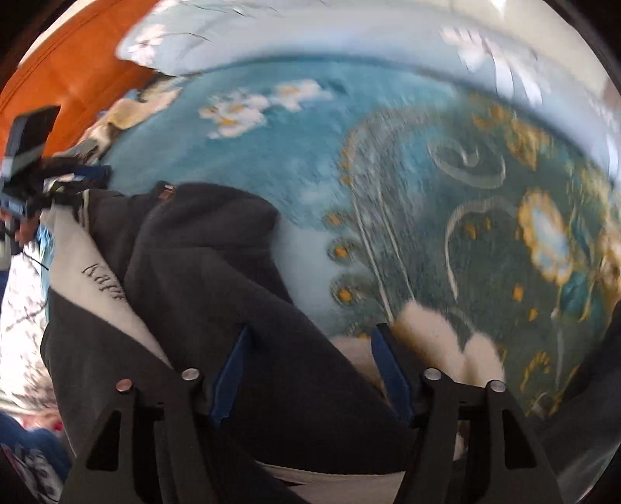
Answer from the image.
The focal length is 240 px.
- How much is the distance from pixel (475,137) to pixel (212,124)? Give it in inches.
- roughly 12.6 in
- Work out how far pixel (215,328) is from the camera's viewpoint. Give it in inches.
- roughly 4.7 in
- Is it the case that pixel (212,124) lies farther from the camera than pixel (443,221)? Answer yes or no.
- yes
